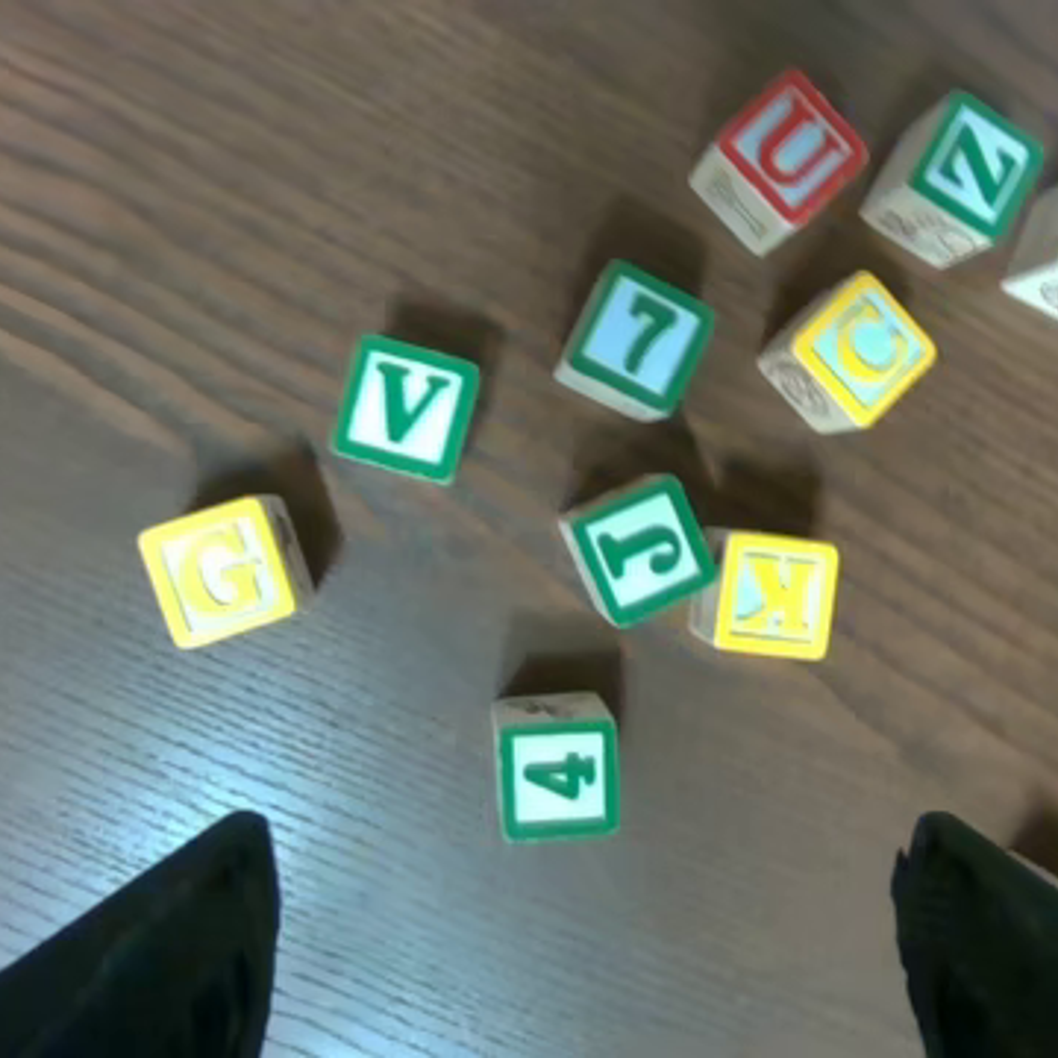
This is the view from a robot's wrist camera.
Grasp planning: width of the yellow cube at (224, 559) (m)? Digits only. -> 0.033
